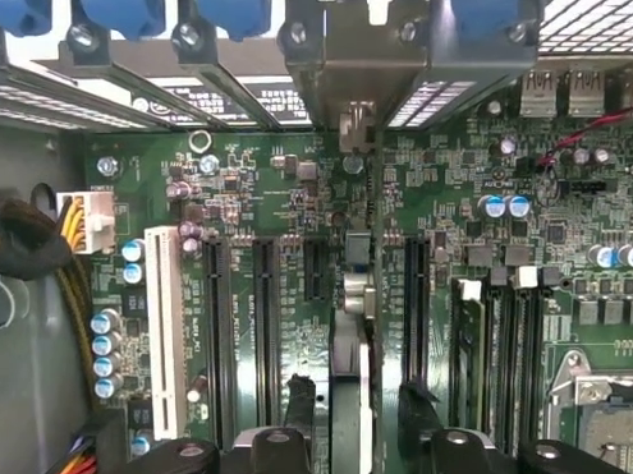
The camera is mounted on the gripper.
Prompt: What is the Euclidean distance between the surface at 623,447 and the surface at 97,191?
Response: Roughly 9.7 in.

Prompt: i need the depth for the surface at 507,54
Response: 3.6 in.

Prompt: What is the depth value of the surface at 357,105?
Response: It's about 5.8 in away.

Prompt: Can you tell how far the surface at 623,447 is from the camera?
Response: The surface at 623,447 sits about 8.2 in away.

